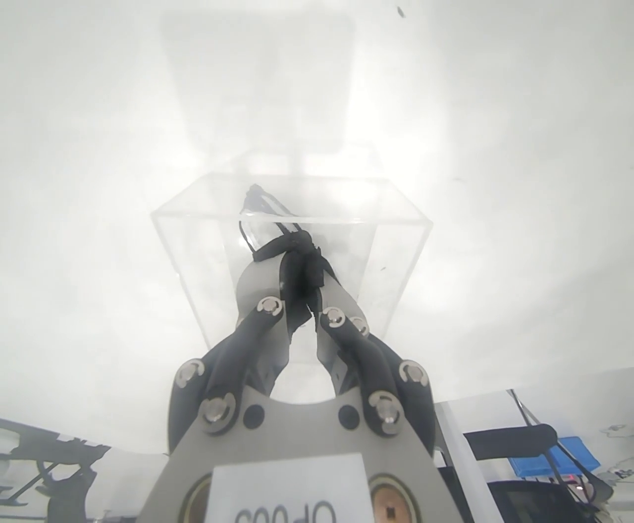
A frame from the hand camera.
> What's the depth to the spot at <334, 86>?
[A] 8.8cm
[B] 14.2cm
A
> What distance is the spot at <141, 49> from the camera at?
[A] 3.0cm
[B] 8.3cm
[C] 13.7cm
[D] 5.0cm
B
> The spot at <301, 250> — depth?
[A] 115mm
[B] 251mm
A
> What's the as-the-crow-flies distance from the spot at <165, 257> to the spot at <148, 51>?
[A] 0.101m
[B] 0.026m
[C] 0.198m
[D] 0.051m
A
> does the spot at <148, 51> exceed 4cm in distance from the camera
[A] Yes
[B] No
A
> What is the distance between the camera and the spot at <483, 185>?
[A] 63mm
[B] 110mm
B
